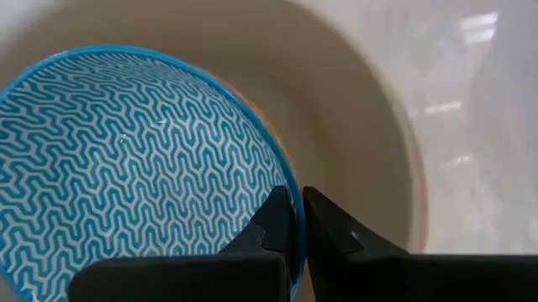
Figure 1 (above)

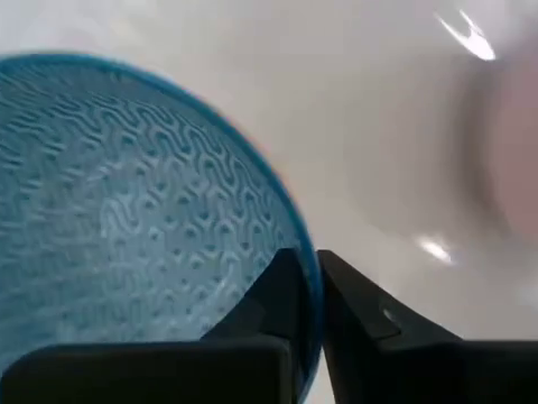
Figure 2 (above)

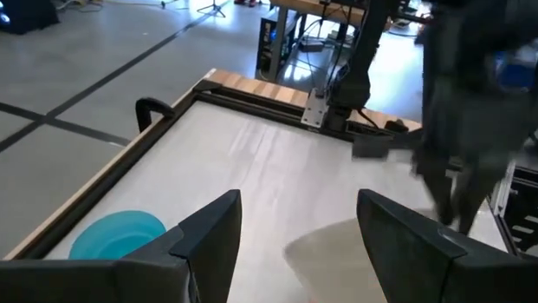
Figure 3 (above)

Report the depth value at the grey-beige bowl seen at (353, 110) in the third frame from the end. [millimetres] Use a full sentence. The grey-beige bowl seen at (353, 110) in the third frame from the end has a depth from the camera of 228 mm.
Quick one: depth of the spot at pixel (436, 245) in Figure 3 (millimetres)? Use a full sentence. The z-distance from the camera to the spot at pixel (436, 245) in Figure 3 is 62 mm.
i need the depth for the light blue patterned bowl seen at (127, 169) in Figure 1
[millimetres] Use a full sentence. The light blue patterned bowl seen at (127, 169) in Figure 1 is at a depth of 120 mm.
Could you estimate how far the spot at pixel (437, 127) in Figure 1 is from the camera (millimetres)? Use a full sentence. In camera coordinates, the spot at pixel (437, 127) in Figure 1 has a depth of 232 mm.
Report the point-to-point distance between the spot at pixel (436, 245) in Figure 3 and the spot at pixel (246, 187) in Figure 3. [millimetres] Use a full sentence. The distance from the spot at pixel (436, 245) in Figure 3 to the spot at pixel (246, 187) in Figure 3 is 507 mm.
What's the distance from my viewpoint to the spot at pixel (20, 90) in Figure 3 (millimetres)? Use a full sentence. The range from the camera to the spot at pixel (20, 90) in Figure 3 is 2077 mm.
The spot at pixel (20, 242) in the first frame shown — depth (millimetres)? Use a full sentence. The spot at pixel (20, 242) in the first frame shown is at a depth of 106 mm.
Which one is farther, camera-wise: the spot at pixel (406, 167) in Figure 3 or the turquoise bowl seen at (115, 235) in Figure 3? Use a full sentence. Looking at the spot at pixel (406, 167) in Figure 3 and the turquoise bowl seen at (115, 235) in Figure 3, the one further back is the spot at pixel (406, 167) in Figure 3.
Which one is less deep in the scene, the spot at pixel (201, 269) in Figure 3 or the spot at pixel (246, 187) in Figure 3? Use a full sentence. Depth-wise, of the spot at pixel (201, 269) in Figure 3 and the spot at pixel (246, 187) in Figure 3, the nearer is the spot at pixel (201, 269) in Figure 3.
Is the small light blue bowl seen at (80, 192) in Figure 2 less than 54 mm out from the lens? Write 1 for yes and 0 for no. 0
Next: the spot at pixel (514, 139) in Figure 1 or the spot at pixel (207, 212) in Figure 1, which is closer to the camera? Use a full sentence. Of the spot at pixel (514, 139) in Figure 1 and the spot at pixel (207, 212) in Figure 1, the camera is closer to the spot at pixel (207, 212) in Figure 1.
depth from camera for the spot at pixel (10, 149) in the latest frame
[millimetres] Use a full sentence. The spot at pixel (10, 149) in the latest frame is at a depth of 1652 mm.
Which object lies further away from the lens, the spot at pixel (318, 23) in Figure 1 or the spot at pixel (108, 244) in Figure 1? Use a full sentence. In terms of distance to the camera, between the spot at pixel (318, 23) in Figure 1 and the spot at pixel (108, 244) in Figure 1 the larger belongs to the spot at pixel (318, 23) in Figure 1.
